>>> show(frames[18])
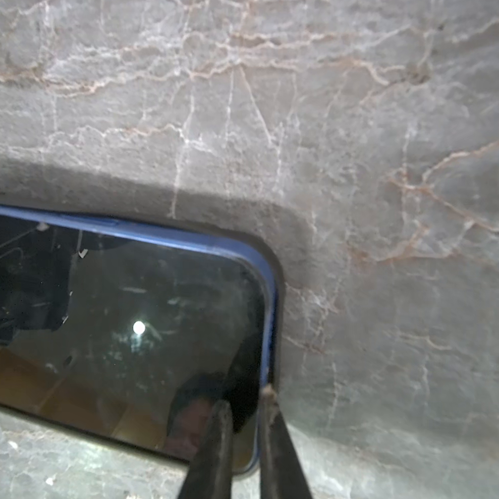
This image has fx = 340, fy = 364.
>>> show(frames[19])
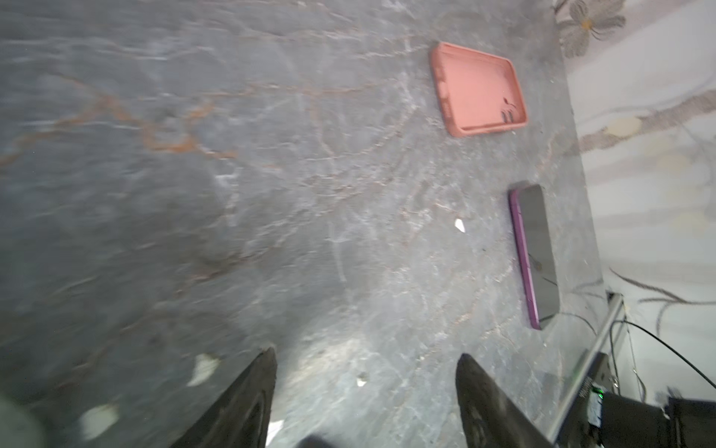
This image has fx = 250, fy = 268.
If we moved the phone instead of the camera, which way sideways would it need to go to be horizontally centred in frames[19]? left
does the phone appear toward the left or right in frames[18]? left
